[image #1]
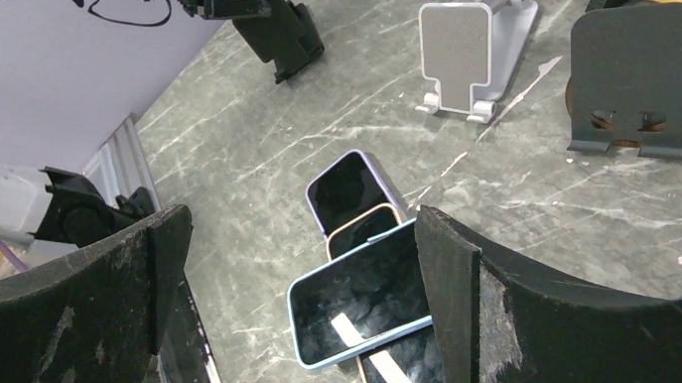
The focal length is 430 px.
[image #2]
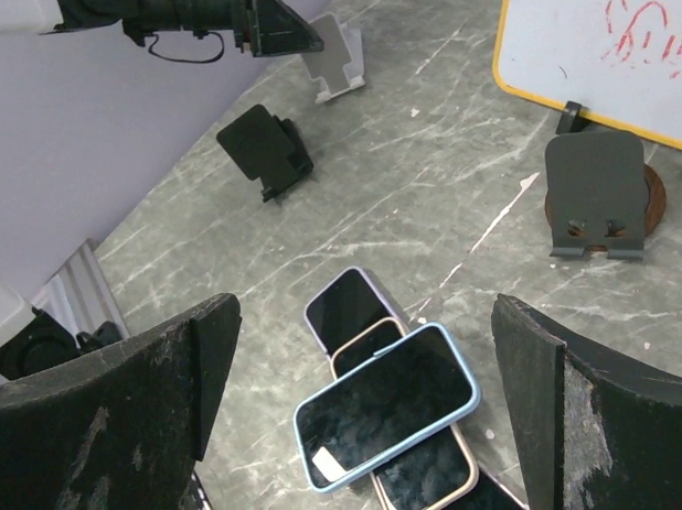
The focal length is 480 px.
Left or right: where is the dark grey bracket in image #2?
right

